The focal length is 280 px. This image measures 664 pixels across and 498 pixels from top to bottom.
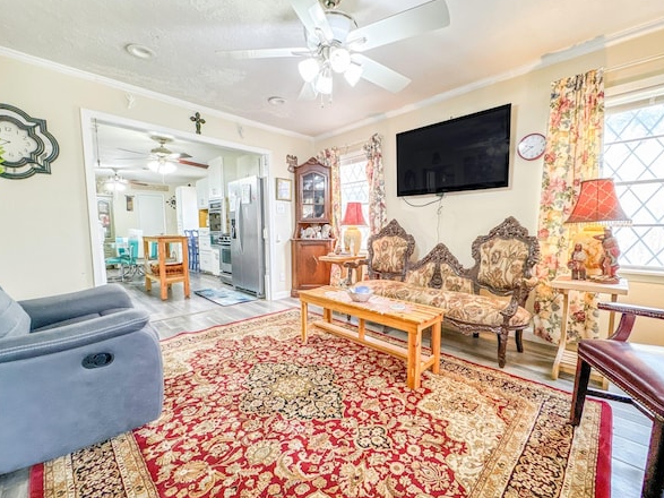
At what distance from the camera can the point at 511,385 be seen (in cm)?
188

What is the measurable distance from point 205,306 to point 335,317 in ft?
6.18

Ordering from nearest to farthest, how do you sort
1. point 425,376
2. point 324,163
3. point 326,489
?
1. point 326,489
2. point 425,376
3. point 324,163

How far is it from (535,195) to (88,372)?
3.56m

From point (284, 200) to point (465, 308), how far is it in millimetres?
3063

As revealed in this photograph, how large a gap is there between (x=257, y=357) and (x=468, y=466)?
5.44 feet

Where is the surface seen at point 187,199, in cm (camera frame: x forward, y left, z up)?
(774, 403, 136)

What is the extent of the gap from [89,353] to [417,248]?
3.19m

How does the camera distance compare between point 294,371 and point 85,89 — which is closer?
point 294,371

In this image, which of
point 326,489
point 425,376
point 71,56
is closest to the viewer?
point 326,489

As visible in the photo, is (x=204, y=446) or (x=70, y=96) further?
(x=70, y=96)

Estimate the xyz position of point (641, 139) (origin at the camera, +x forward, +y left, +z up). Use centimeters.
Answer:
(225, -251, 88)

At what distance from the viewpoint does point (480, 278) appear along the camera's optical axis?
2774 millimetres

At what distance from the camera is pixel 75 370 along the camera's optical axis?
1281 millimetres

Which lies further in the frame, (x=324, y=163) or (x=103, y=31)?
(x=324, y=163)

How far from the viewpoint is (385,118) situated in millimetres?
3762

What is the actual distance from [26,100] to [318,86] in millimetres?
2616

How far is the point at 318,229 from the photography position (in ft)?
14.7

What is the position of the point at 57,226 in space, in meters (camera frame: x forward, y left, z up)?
(2.57, 2.54, 0.20)

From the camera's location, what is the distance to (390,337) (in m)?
2.69

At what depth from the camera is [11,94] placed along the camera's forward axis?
2.37 meters

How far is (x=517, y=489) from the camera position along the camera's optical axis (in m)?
1.13

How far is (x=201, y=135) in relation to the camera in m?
3.46
